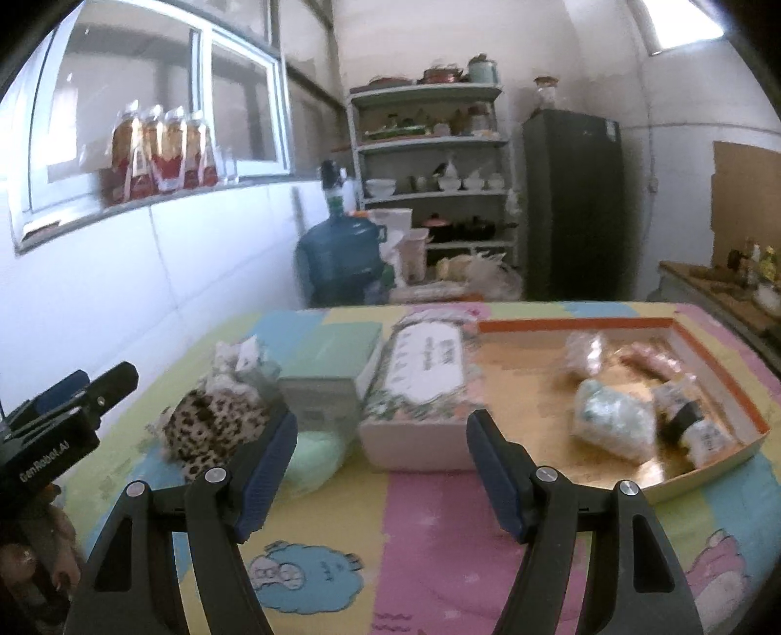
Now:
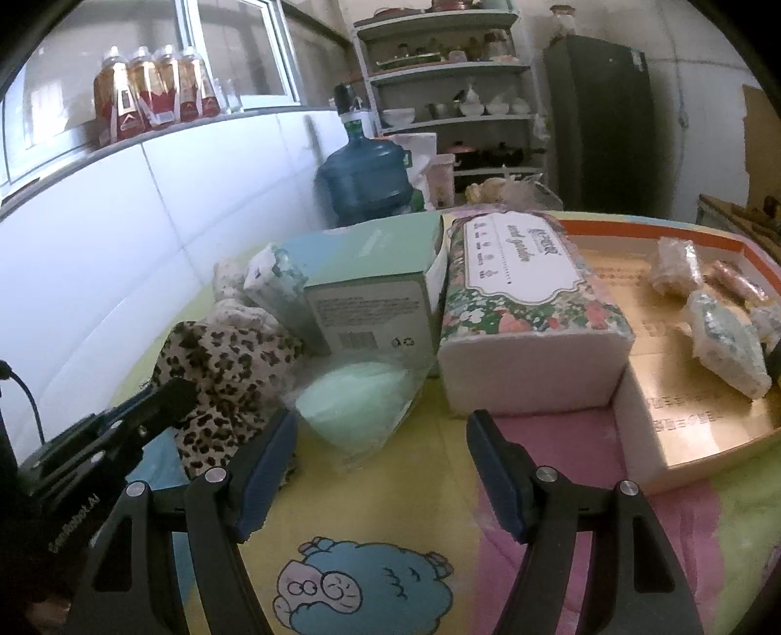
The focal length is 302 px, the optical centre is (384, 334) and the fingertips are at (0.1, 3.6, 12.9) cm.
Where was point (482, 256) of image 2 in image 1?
[399, 364]
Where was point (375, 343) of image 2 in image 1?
[323, 418]
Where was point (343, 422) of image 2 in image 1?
[297, 469]
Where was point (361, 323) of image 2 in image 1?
[316, 405]
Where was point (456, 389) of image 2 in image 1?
[371, 454]
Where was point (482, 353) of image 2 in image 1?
[383, 432]
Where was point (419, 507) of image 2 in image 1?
[344, 525]
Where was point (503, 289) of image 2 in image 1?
[404, 392]
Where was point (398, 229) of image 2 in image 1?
[345, 338]
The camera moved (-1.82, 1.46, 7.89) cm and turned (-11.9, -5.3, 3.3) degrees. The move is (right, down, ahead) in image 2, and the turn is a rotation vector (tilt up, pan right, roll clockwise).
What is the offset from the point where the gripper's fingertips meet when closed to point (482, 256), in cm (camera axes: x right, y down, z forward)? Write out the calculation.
Same point in image 1: (399, 364)
Lens distortion: too large to triangulate
Estimated depth ≈ 14.7 cm
Right of the camera ≈ 5.1 cm
Down from the camera ≈ -4.0 cm
From the fingertips = (right, down, depth) − fingertips = (5.1, -4.0, 14.7) − (0.1, 3.6, 12.9) = (5.0, -7.6, 1.8) cm
Between the fingers? no
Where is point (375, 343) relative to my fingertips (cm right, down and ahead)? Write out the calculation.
Same point in image 1: (323, 418)
Lens distortion: too large to triangulate
Estimated depth ≈ 16.0 cm
Right of the camera = (x − centre x) × depth ÷ focal length = (375 − 384) × 16.0 ÷ 302 = -0.5 cm
Down from the camera = (y − centre y) × depth ÷ focal length = (343 − 334) × 16.0 ÷ 302 = 0.5 cm
From the fingertips = (right, down, depth) − fingertips = (-0.5, 0.5, 16.0) − (0.1, 3.6, 12.9) = (-0.6, -3.1, 3.1) cm
Between the fingers? no
